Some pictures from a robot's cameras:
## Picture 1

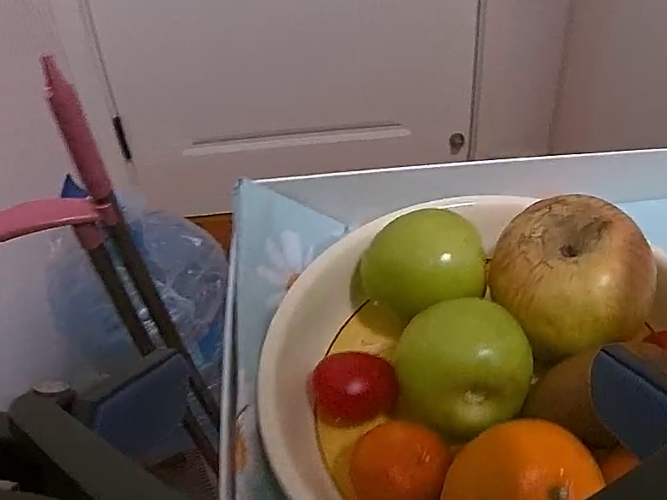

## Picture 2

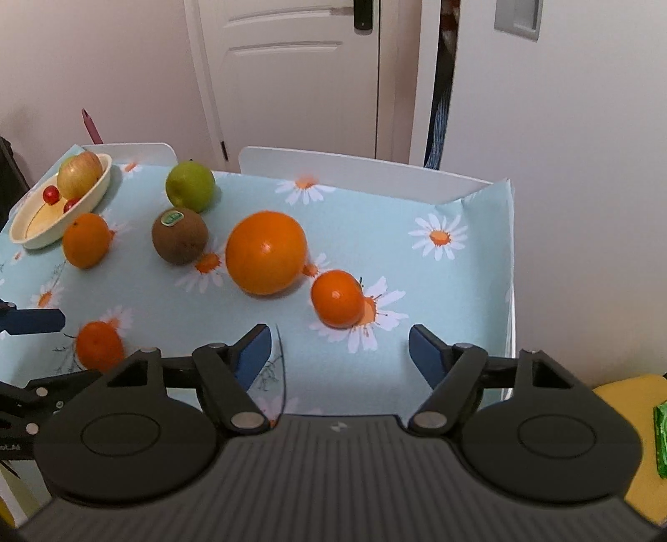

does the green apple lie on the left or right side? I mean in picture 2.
Left

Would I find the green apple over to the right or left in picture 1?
Right

